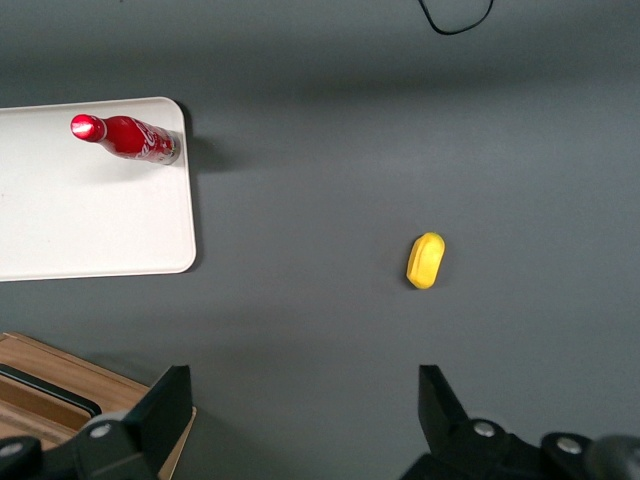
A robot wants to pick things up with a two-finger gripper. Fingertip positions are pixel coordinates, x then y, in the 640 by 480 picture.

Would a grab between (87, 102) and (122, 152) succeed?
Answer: Yes

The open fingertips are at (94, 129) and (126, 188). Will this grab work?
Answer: No

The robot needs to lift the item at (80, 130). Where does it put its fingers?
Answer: [[103, 151], [108, 113]]

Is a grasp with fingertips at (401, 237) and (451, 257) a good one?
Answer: Yes

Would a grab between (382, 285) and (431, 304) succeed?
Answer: No

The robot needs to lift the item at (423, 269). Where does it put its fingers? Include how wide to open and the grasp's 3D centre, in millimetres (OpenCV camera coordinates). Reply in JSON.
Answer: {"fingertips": [[405, 281], [445, 238]], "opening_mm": 87, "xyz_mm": [151, 30, 579]}

